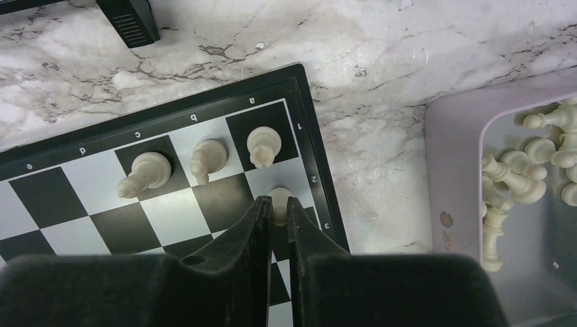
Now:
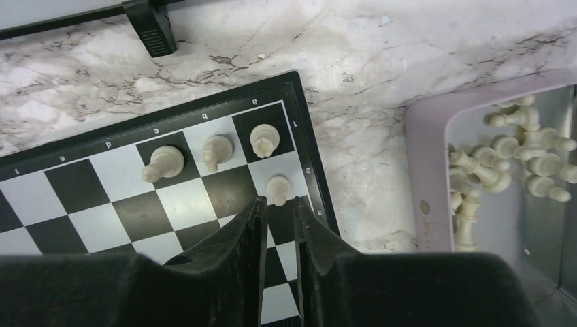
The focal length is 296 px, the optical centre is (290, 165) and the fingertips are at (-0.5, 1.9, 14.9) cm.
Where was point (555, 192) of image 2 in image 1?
out of view
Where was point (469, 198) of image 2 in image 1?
[497, 209]
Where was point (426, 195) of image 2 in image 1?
[448, 205]
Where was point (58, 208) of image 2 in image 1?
[29, 222]
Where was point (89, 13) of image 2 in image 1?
out of view
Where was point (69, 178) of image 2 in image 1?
[39, 189]
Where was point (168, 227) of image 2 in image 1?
[155, 243]
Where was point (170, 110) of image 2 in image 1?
[153, 111]
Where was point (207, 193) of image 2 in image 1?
[198, 204]
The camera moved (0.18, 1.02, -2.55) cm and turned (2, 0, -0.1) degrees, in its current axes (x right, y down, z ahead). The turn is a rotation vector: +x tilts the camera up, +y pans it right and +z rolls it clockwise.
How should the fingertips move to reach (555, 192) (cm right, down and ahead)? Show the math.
Same point in image 1: out of view, so can't triangulate
Depth by eye: about 20.6 cm
Right of the camera: about 18.7 cm
Down from the camera: about 1.9 cm
Offset = (right, down, depth) - fingertips = (18.7, 1.9, 20.6) - (-0.5, 1.9, 14.9) = (19.2, 0.0, 5.7) cm
Between the fingers? no
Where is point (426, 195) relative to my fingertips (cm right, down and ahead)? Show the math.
Same point in image 1: (448, 205)
Lens distortion: small
Without the rotation = (448, 205) rotated by (-2, 0, 0.1) degrees = (449, 216)
Parallax in x = 449 - 426 = 23 px
Pixels from centre = 449 - 290 = 159 px
Depth = (focal length * move right - pixels from centre * move ahead) / parallax = (296 * 0.18 - 159 * (-2.55)) / 23 = (53.28 - (-405.45)) / 23 = 458.73 / 23 = 19.9 cm
Right of the camera: about 9.3 cm
Down from the camera: about 2.1 cm
Offset = (right, down, depth) - fingertips = (9.3, 2.1, 19.9) - (-0.5, 1.9, 14.9) = (9.8, 0.2, 5.0) cm
Between the fingers? no
